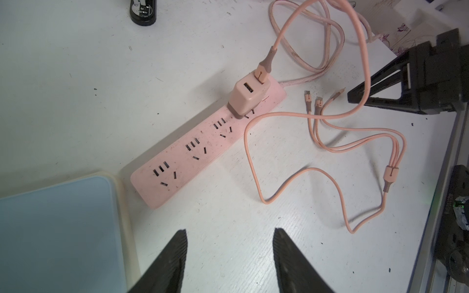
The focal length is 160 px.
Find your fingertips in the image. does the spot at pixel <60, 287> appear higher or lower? In the image, the spot at pixel <60, 287> appears lower than the fingertips.
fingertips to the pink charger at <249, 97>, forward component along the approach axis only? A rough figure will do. Around 12 cm to go.
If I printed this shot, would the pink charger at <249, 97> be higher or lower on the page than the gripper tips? In the shot, the pink charger at <249, 97> appears higher than the gripper tips.
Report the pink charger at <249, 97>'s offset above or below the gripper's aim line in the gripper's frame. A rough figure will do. In the end effector's frame, the vertical correction needed to align with the pink charger at <249, 97> is 5 cm up.
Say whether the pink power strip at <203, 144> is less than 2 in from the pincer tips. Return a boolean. false
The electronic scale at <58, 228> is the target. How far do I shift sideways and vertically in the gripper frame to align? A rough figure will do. Go 15 cm to the left and 3 cm down.
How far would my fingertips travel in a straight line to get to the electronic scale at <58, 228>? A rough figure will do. Around 15 cm, I'd say.
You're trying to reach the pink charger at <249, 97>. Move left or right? From what I can see, right.
